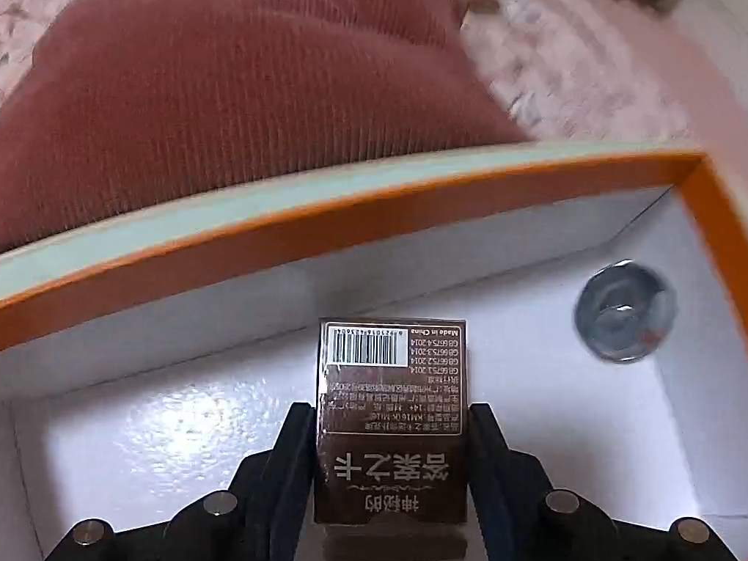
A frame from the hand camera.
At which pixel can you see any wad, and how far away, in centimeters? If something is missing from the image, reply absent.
absent
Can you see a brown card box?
yep
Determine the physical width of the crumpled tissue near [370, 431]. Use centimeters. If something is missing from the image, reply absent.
absent
